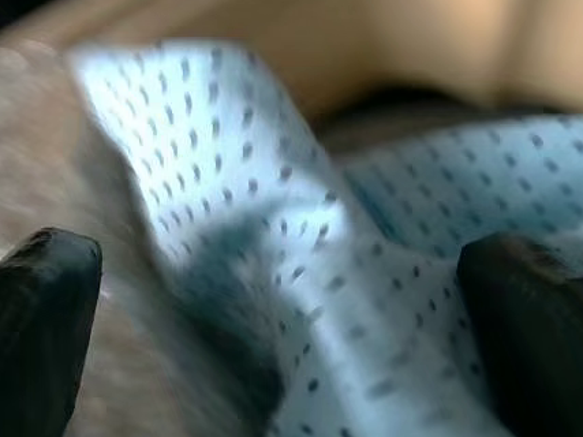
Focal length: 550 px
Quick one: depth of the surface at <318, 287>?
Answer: 7.8 cm
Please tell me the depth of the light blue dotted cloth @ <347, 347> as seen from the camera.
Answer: 7.1 cm
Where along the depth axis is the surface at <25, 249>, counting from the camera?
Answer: 7.9 cm
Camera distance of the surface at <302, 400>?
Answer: 7.2 cm
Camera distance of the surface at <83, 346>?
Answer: 8.6 cm
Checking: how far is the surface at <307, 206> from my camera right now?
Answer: 9.0 cm
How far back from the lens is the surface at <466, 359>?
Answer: 9.1 cm
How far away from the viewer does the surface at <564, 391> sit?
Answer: 7.5 cm
